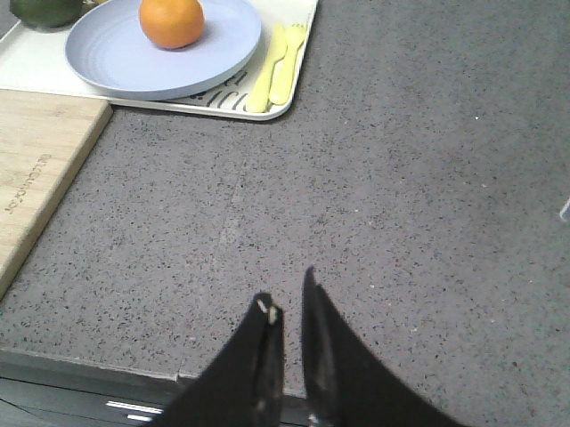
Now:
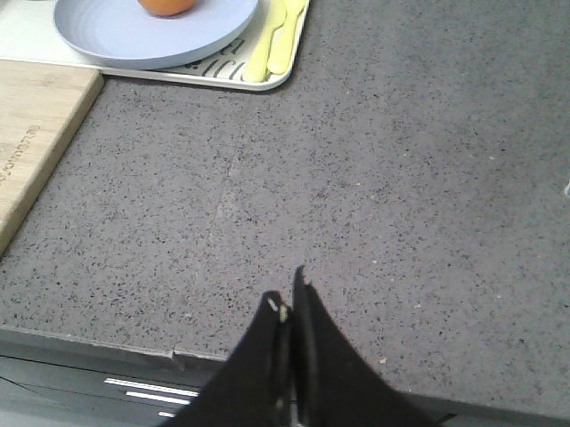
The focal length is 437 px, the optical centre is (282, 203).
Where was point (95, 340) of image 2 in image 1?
[102, 363]
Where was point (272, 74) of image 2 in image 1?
[273, 104]
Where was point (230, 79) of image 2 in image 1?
[233, 109]
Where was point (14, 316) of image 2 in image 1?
[24, 339]
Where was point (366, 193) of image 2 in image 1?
[364, 219]
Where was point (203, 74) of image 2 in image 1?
[207, 104]
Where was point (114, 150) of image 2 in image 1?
[122, 178]
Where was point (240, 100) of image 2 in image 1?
[243, 130]
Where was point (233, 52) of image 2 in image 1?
[236, 84]
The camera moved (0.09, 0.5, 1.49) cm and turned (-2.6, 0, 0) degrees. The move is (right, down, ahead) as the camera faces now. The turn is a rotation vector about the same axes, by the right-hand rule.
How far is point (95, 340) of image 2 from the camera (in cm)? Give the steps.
Match in image 1: (102, 363)
Lens distortion: small
Without the rotation = (102, 363) rotated by (2.6, 0, 0) degrees = (105, 341)
Shift in x = 105 - 95 = 10 px
Pixels from centre = 105 - 282 = -177 px
Depth = (focal length * move right - pixels from centre * move ahead) / shift = (437 * 0.09 - (-177) * 1.49) / 10 = (39.33 - (-263.73)) / 10 = 303.06 / 10 = 30.3 cm
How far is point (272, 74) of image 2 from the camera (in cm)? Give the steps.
Match in image 1: (273, 104)
Lens distortion: small
Without the rotation = (273, 104) rotated by (2.6, 0, 0) degrees = (273, 83)
Shift in y = 83 - 74 = 9 px, too small to triangulate
Estimated depth ≈ 44.8 cm
